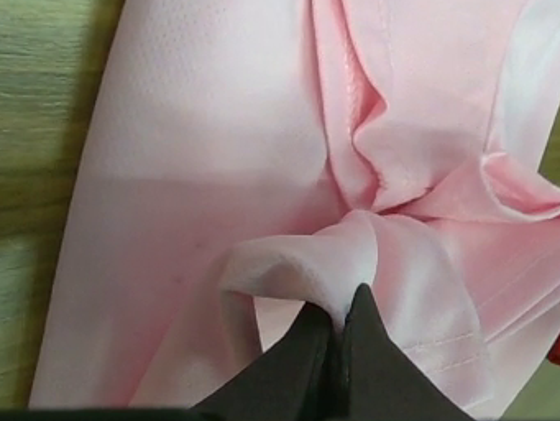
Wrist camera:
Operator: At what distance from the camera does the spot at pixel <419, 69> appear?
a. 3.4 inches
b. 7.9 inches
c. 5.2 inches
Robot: b. 7.9 inches
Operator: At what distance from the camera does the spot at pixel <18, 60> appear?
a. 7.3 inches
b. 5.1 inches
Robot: b. 5.1 inches
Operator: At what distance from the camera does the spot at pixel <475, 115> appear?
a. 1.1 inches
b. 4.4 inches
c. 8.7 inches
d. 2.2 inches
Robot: c. 8.7 inches
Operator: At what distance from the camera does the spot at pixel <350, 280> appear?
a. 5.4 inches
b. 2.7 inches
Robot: a. 5.4 inches
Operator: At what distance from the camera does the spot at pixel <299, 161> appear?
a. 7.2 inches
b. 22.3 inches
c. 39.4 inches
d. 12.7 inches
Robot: a. 7.2 inches
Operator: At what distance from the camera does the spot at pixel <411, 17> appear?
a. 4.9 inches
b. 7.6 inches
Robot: b. 7.6 inches
